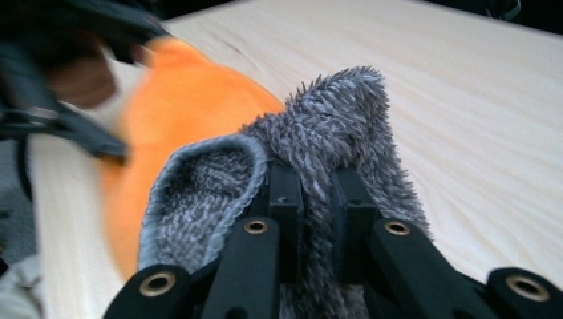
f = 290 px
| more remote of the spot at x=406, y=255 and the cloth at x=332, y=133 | The cloth at x=332, y=133 |
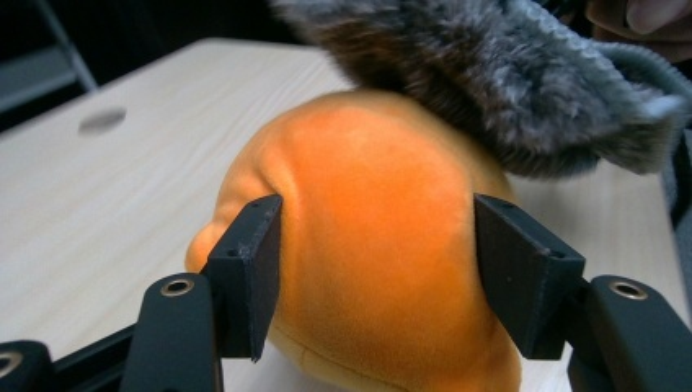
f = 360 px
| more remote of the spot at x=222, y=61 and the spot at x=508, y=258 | The spot at x=222, y=61 |
